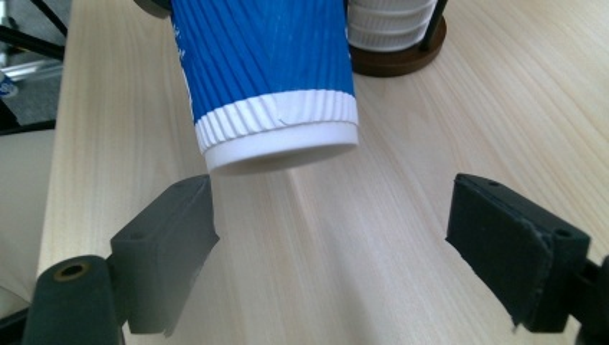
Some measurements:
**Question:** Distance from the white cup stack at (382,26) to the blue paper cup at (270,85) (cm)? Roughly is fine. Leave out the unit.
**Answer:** 17

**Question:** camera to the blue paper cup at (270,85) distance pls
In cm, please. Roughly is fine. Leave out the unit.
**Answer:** 9

